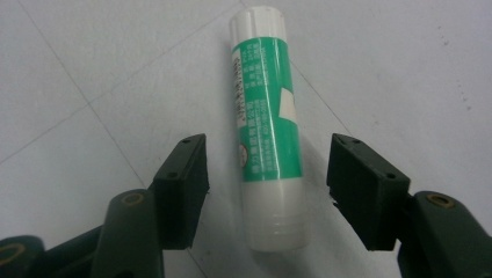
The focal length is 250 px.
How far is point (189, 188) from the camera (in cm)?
7.4
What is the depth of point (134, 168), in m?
0.12
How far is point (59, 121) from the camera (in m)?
0.12
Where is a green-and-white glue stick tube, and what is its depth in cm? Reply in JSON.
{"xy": [274, 195], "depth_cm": 9.5}
